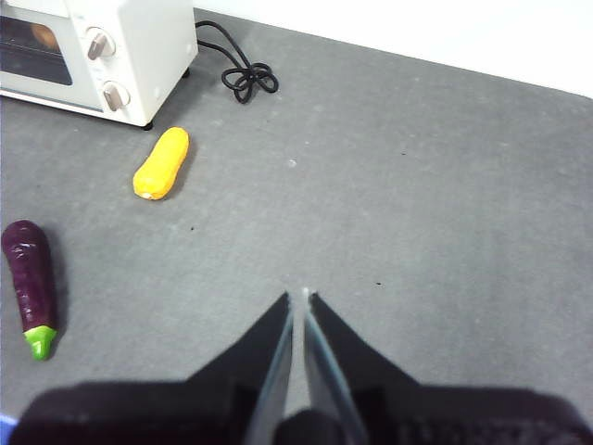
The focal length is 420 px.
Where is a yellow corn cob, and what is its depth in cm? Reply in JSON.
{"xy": [153, 181], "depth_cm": 53.3}
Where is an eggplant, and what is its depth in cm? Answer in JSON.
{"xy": [25, 246], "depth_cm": 45.6}
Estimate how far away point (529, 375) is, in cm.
46.8
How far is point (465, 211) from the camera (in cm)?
60.2
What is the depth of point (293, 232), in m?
0.553
